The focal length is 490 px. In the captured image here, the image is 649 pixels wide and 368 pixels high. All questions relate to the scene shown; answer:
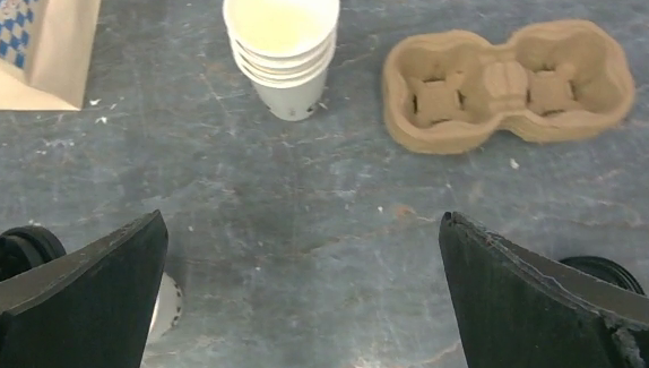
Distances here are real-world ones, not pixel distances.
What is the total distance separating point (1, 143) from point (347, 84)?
0.38m

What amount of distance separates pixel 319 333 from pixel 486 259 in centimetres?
37.1

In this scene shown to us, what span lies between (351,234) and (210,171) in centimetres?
15.8

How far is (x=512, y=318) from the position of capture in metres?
0.10

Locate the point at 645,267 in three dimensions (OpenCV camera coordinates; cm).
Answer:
(30.3, 7.9, 47.4)

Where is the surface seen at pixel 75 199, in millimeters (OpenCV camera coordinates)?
(-260, 16, 498)

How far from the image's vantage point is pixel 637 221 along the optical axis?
19.11 inches

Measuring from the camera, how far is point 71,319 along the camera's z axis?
9.0 cm

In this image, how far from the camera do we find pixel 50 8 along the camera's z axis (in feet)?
1.54

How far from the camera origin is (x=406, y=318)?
464 millimetres

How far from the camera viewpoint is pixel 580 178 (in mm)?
497

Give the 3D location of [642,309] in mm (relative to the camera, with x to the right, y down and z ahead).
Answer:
(50, 20, 79)

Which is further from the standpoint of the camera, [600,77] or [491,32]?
[491,32]

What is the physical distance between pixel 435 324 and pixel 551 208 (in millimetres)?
162

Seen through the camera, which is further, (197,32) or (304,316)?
(197,32)

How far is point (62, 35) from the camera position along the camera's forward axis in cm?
48.9

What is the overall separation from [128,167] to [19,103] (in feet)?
0.47

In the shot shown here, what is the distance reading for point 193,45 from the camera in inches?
21.30

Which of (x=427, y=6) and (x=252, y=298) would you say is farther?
(x=427, y=6)

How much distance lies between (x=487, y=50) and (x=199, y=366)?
39.5 centimetres

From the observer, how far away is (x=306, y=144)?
1.670 feet
